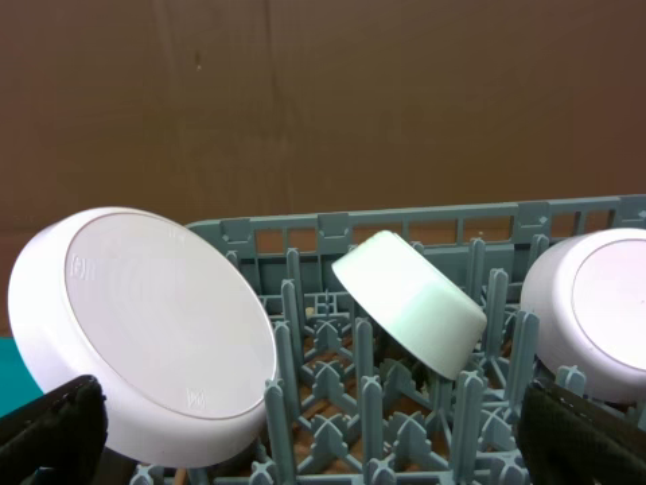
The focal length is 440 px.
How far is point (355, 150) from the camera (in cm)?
58.1
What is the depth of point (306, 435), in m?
0.307
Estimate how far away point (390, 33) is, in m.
0.514
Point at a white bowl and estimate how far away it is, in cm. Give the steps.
Pixel: (136, 311)
Edge pixels: (34, 238), (257, 429)
Size in pixels = sqrt((257 - 34)^2 + (429 - 238)^2) = 294 px
Actual size ≈ 16.7 cm
Depth = focal length * actual size / size in pixels = 440 * 16.7 / 294 = 25.0 cm
